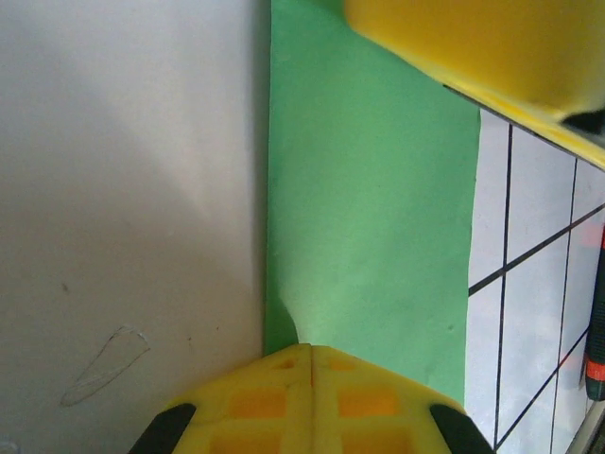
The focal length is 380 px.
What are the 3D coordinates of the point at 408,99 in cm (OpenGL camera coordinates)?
(3.2, 3.8, -11.0)

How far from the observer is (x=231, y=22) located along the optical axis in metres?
0.071

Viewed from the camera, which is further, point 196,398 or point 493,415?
point 493,415

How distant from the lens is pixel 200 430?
0.058 metres

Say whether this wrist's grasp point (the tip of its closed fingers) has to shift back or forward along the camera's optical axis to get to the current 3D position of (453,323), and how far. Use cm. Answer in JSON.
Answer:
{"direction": "forward", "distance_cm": 5.1}

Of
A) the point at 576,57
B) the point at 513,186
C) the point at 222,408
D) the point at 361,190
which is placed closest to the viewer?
the point at 576,57

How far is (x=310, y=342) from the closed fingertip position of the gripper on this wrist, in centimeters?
0.6

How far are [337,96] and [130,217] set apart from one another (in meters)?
0.056

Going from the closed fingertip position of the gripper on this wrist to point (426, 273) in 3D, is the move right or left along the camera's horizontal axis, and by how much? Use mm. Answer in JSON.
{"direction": "right", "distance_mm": 42}

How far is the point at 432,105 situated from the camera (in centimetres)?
11.8

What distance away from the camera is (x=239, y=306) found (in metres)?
0.081

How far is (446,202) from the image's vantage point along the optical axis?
5.15 inches

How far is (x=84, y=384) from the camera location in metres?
0.062

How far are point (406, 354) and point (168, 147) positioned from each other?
102 mm

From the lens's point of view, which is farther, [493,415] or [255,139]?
[493,415]

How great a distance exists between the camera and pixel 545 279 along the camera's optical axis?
0.215 meters

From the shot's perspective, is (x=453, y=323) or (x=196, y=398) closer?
(x=196, y=398)

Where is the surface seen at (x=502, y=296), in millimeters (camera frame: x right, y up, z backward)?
(96, -32, -176)

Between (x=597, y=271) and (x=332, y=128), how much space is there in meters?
0.316

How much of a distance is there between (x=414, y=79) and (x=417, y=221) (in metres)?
0.043

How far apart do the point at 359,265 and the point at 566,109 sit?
6.8cm

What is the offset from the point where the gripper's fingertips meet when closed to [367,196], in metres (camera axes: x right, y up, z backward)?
(0.017, 0.043, -0.009)

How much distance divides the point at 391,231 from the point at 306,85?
0.050 m

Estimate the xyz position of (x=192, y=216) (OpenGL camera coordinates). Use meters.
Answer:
(-0.021, 0.002, -0.071)

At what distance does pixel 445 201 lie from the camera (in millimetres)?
130

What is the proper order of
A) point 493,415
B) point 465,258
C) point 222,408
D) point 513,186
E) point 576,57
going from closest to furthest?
1. point 576,57
2. point 222,408
3. point 465,258
4. point 513,186
5. point 493,415

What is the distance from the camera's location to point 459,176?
0.135 metres
